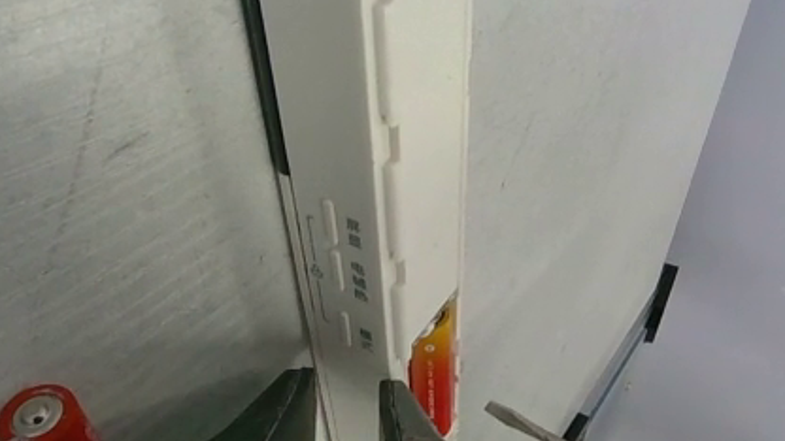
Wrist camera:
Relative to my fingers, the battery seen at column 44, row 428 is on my left.
